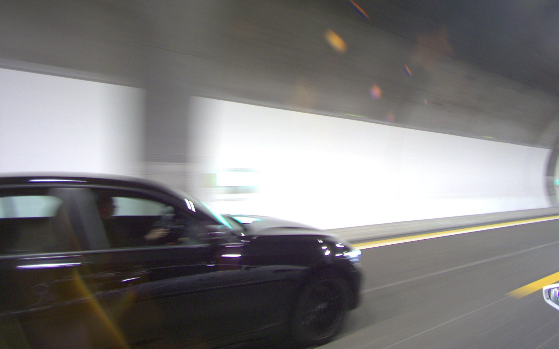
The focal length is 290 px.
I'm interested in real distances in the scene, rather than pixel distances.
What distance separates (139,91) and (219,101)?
157cm

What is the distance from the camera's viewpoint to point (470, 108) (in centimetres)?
1063

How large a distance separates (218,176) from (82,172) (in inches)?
101

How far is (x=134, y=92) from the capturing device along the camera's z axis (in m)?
5.45

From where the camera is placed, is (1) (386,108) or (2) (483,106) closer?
(1) (386,108)

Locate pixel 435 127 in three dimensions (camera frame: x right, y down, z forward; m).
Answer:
(5.52, -1.69, 10.26)

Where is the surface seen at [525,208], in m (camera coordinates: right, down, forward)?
(11.38, 1.46, 13.40)

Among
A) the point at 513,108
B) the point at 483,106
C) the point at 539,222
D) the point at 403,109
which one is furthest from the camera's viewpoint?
the point at 513,108

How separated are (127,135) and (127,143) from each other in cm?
15

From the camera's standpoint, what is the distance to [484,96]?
10.5m

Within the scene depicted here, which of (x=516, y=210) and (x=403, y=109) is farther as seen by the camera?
(x=516, y=210)

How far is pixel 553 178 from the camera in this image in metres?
16.4

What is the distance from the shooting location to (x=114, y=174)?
5.49 meters

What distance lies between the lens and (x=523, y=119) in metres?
12.7

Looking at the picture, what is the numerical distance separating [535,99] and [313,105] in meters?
11.0

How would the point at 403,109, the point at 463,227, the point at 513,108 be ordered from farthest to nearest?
1. the point at 513,108
2. the point at 403,109
3. the point at 463,227

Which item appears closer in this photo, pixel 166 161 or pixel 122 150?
pixel 122 150

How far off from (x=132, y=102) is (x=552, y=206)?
779 inches

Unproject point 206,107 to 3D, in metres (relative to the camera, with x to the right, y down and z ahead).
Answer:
(-1.62, -1.43, 6.21)

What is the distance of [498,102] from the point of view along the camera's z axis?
1116cm

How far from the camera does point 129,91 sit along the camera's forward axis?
17.7 feet

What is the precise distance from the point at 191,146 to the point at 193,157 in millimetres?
240

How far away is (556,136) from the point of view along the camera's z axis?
598 inches
